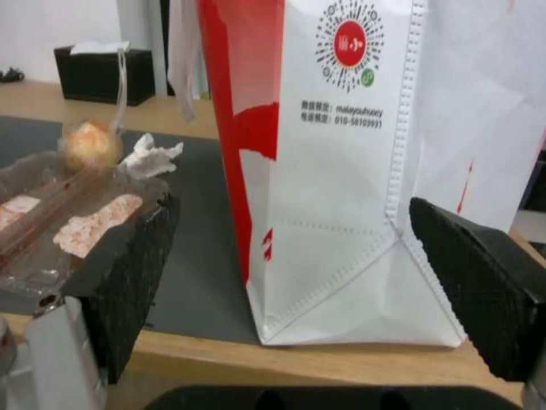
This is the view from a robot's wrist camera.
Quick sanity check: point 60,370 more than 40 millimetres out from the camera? yes
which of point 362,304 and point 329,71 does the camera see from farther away point 362,304
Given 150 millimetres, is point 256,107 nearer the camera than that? no
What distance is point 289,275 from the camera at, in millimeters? 238 millimetres
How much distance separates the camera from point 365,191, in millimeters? 213 millimetres
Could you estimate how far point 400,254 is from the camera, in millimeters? 227 millimetres
